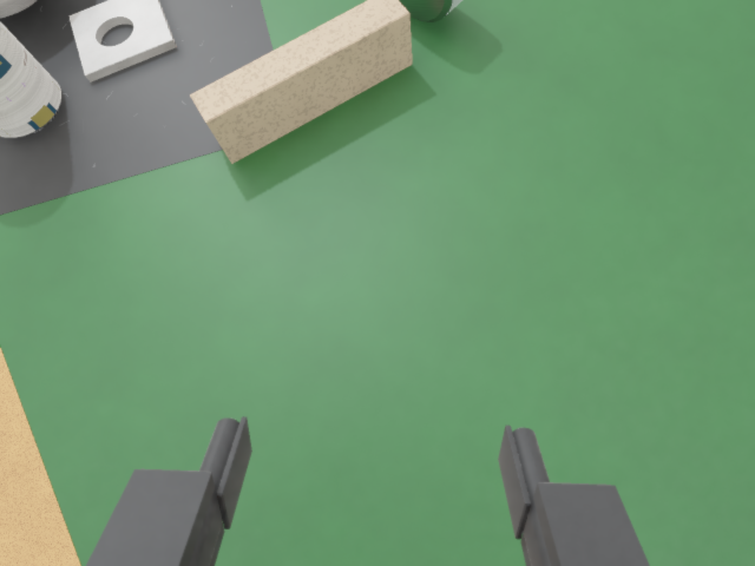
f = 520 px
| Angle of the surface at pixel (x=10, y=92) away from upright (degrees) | 0° |
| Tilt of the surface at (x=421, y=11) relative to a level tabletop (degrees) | 90° |
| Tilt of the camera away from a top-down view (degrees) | 22° |
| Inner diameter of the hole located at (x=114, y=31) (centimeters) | 3.5 centimeters |
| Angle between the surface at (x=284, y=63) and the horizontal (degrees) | 0° |
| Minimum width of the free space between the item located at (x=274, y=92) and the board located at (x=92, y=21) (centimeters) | 11.0 centimeters |
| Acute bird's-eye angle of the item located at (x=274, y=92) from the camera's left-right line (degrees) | 31° |
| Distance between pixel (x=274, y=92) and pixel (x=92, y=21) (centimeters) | 22.8 centimeters |
